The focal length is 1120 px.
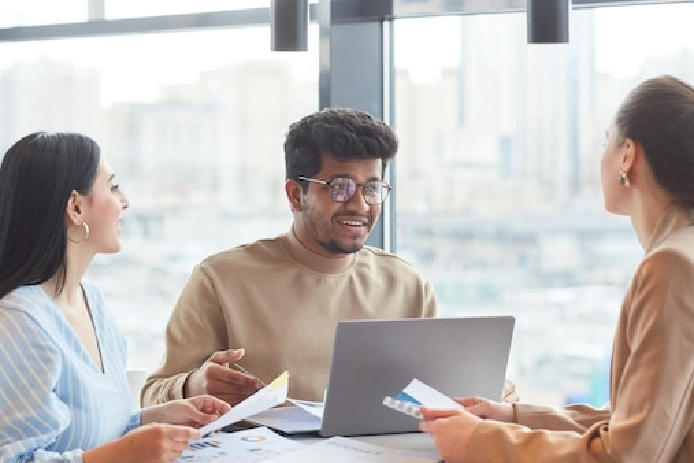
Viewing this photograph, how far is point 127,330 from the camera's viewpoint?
14.9 ft

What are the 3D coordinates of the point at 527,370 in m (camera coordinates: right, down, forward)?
(0.60, 0.46, 3.75)

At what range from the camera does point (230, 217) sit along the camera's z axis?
4327mm

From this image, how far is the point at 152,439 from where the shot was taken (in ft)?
6.79

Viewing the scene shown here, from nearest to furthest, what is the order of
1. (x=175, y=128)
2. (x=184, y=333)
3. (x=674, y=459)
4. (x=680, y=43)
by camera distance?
1. (x=674, y=459)
2. (x=184, y=333)
3. (x=680, y=43)
4. (x=175, y=128)

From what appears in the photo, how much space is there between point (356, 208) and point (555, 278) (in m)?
1.15

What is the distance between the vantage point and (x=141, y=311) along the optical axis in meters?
4.53

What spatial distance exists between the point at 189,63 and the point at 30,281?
224cm

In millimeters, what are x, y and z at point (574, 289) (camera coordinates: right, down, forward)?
(741, 190, 3662)

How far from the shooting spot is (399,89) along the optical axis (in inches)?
154

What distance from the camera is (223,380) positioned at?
2.51 m

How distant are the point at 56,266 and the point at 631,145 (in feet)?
3.83

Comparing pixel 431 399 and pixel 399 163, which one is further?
pixel 399 163

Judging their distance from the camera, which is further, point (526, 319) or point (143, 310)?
point (143, 310)

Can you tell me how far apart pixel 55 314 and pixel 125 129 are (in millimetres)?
2389

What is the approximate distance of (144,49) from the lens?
448 cm

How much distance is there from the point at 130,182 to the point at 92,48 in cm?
59

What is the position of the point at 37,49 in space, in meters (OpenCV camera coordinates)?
(-1.31, -0.77, 4.78)

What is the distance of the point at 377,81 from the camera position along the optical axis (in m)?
3.87

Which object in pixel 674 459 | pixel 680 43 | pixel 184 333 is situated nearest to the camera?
pixel 674 459

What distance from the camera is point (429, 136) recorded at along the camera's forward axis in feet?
12.7

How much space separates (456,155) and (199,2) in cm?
122

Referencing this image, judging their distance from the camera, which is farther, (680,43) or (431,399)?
(680,43)
